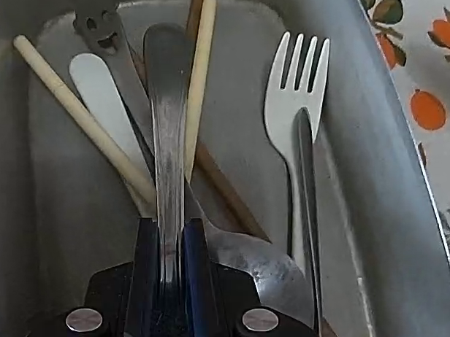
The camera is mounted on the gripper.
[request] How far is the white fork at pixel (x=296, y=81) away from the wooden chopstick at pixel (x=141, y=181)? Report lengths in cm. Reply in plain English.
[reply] I'd say 7.4 cm.
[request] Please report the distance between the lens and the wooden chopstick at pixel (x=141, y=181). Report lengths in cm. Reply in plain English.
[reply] The wooden chopstick at pixel (x=141, y=181) sits about 14.1 cm away.
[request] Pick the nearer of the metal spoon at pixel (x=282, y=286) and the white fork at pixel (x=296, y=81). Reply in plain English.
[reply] Should be the metal spoon.
